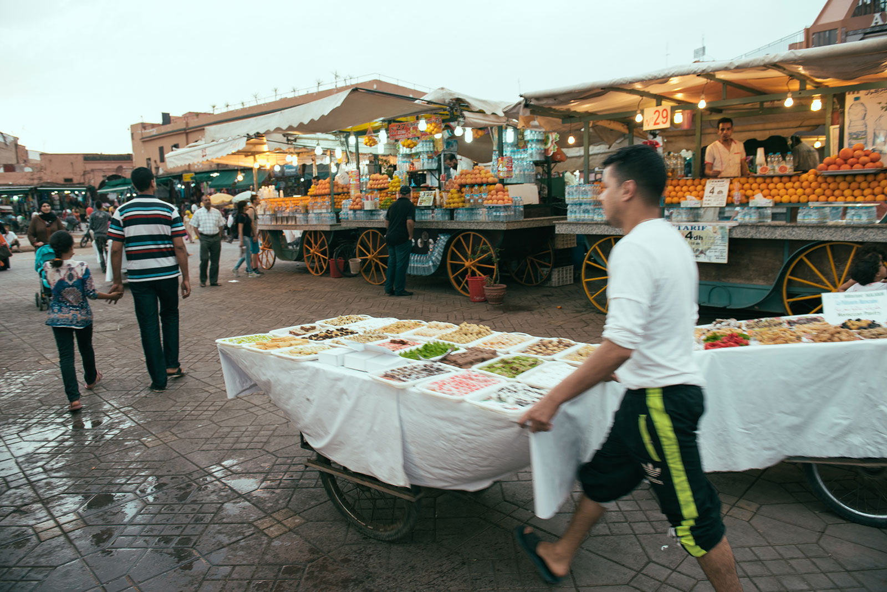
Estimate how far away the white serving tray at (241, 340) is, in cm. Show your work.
Opposite edges: (218, 343), (274, 336)
Actual size ≈ 36.3 cm
Size in pixels = √((274 − 218)² + (343 − 336)²) = 56 px
Focal length ≈ 540 px
Depth = focal length × actual size ÷ size in pixels = 540 × 36.3 ÷ 56 = 350.0 cm
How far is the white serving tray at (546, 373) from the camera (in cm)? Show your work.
Opposite edges: (516, 378), (576, 368)
Actual size ≈ 29.6 cm
Size in pixels = √((576 − 516)² + (378 − 368)²) = 61 px
Depth = focal length × actual size ÷ size in pixels = 540 × 29.6 ÷ 61 = 262.0 cm
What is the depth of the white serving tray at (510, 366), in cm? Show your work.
Opposite edges: (479, 367), (542, 363)
Actual size ≈ 33.3 cm
Size in pixels = √((542 − 479)² + (367 − 363)²) = 63 px
Depth = focal length × actual size ÷ size in pixels = 540 × 33.3 ÷ 63 = 285.4 cm
